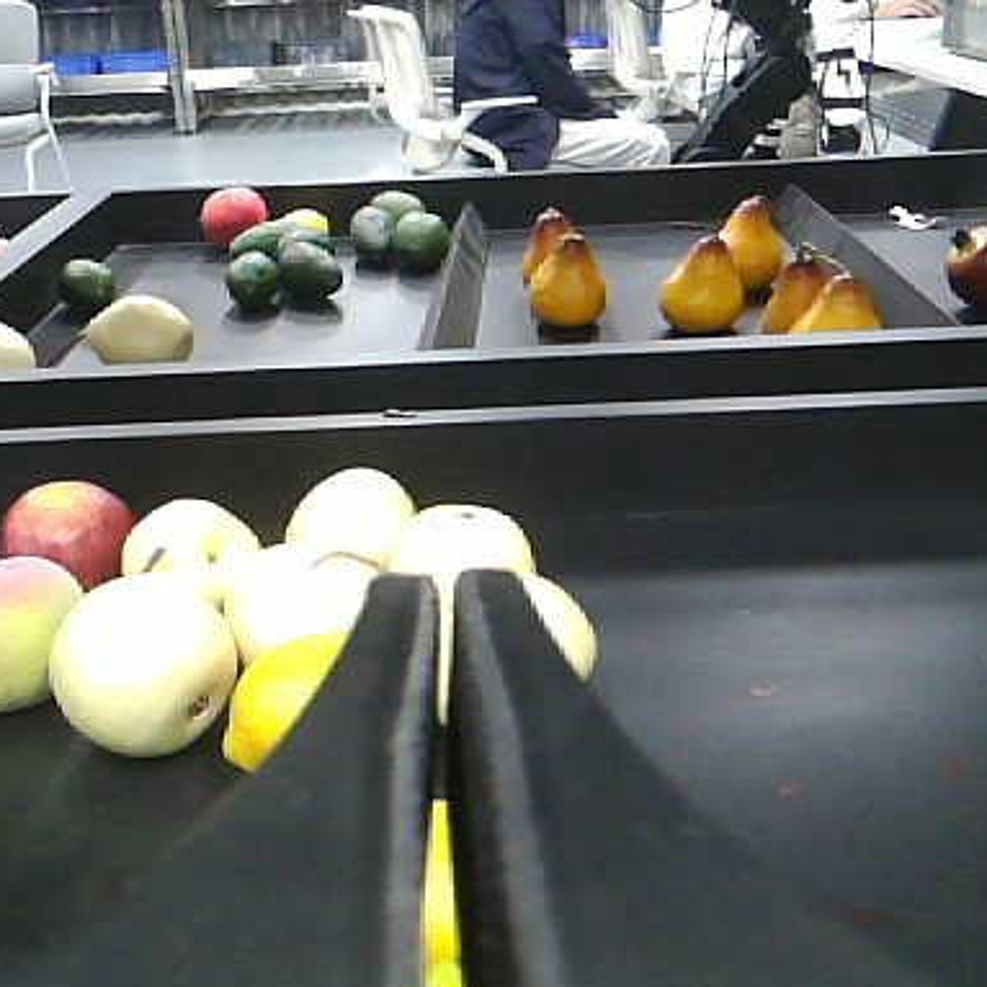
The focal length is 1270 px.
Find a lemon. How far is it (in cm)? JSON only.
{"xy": [282, 681], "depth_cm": 56.9}
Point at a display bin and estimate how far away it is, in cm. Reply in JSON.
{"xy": [890, 637], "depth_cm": 67.9}
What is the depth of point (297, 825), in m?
0.075
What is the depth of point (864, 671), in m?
0.651
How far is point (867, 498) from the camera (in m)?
0.833
